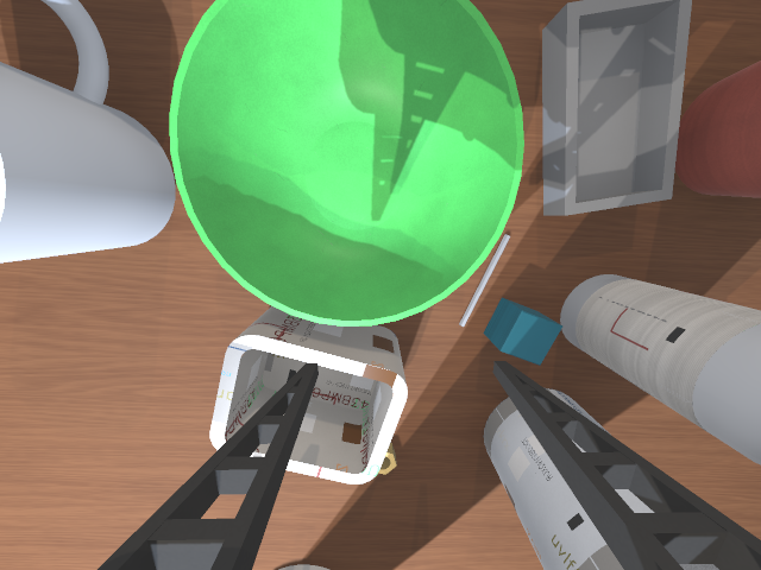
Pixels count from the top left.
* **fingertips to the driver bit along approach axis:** 7.9 cm
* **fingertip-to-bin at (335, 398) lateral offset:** 4.1 cm to the left
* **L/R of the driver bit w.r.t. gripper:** Right
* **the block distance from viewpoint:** 16.1 cm
